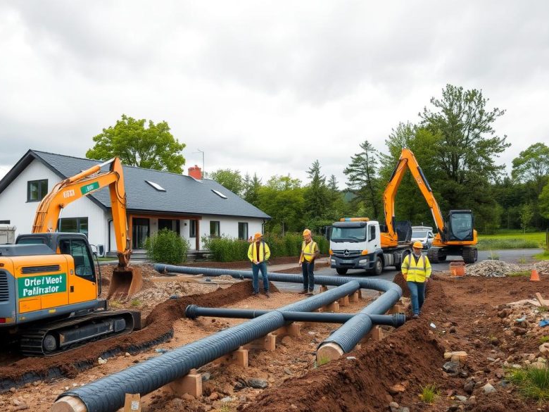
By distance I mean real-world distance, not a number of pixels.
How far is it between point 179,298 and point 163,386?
5.94 metres

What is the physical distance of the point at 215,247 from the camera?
28701 mm

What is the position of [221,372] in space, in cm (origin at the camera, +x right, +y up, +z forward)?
(-76, -238, 741)

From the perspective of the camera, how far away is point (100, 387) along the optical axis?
491 cm

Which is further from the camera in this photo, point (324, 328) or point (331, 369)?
point (324, 328)

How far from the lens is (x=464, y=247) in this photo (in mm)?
27258

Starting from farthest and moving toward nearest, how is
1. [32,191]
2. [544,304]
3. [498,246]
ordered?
1. [498,246]
2. [32,191]
3. [544,304]

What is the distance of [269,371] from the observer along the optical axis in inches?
306

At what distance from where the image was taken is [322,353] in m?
7.10

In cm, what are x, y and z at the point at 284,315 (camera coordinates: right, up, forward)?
(17, -201, 959)

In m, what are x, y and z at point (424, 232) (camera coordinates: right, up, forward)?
(10.77, -1.92, 37.56)

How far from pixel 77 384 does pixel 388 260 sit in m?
17.8

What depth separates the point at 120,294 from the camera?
1407cm

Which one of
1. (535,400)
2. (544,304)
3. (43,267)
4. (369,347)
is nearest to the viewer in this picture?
(535,400)

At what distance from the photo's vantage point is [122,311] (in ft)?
33.7

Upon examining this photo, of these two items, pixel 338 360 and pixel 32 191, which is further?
pixel 32 191

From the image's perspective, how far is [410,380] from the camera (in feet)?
21.9

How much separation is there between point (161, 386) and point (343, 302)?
9.24 meters

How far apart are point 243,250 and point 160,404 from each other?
2378cm

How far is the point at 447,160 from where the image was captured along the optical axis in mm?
54363

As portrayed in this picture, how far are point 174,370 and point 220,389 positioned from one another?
0.98m

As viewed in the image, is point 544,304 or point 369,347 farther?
point 544,304

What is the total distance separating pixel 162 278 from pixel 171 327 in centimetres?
764
